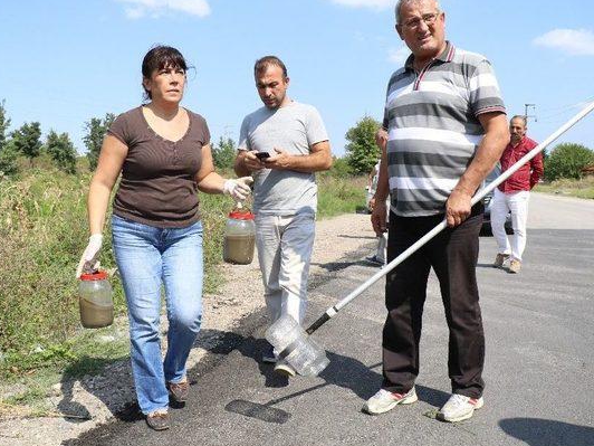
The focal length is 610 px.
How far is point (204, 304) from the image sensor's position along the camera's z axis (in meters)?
6.38

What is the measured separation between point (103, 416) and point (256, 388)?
0.98 metres

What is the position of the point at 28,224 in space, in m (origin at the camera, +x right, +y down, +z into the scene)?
(-3.71, 0.02, 8.43)

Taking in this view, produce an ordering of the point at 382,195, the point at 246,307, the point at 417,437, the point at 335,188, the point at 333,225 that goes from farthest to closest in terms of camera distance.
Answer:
the point at 335,188 → the point at 333,225 → the point at 246,307 → the point at 382,195 → the point at 417,437

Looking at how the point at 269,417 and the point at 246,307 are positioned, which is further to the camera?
the point at 246,307

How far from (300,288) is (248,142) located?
1.15 m

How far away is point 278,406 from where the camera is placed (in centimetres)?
371

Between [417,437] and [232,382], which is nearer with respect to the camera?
[417,437]

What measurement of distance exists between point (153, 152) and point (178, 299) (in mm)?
835

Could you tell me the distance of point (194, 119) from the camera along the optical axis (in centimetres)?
369

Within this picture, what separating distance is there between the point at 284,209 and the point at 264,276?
0.57 m

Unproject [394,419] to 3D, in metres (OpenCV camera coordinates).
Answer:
(0.56, 1.12, 3.53)

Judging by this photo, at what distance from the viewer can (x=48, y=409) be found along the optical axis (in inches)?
139

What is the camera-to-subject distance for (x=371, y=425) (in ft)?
11.3

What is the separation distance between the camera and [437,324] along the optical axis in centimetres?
557

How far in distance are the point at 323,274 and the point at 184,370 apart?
15.9ft

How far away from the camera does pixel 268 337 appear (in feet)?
11.7

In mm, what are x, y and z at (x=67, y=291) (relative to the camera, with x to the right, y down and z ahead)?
(-2264, 672, 6037)

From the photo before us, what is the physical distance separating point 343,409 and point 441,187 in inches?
56.5

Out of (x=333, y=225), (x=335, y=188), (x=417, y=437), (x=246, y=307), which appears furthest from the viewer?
(x=335, y=188)

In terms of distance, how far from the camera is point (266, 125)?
4.39m

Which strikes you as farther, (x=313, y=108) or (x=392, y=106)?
(x=313, y=108)

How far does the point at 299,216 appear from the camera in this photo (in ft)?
14.3
